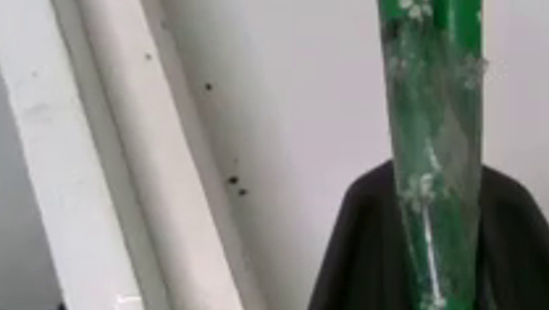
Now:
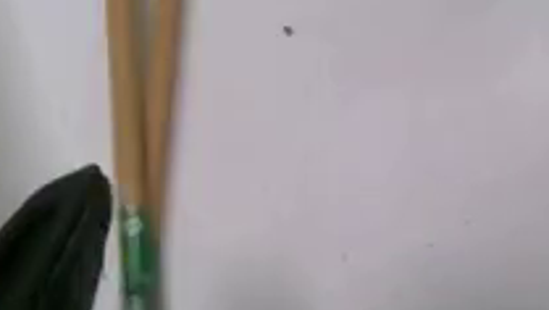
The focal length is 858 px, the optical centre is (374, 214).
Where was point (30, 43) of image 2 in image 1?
[292, 111]
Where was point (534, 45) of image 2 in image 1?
out of view
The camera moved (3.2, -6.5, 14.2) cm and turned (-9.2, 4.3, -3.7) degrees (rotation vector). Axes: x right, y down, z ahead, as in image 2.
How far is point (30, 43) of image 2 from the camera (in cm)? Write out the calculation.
Match in image 1: (292, 111)
Lens distortion: small
Corrected for the turn = (292, 111) rotated by (9.2, -4.3, 3.7) degrees = (234, -42)
Parallax in x = 234 - 30 = 204 px
Pixels from centre = 234 - 374 = -140 px
Depth = (focal length × move right - pixels from centre × move ahead) / parallax = (858 × 3.2 - (-140) × 14.2) / 204 = (2745.6 - (-1988)) / 204 = 4733.6 / 204 = 23.2 cm
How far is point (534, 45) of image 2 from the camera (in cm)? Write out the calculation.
Match in image 1: out of view, so can't triangulate
Depth by eye ≈ 21.0 cm
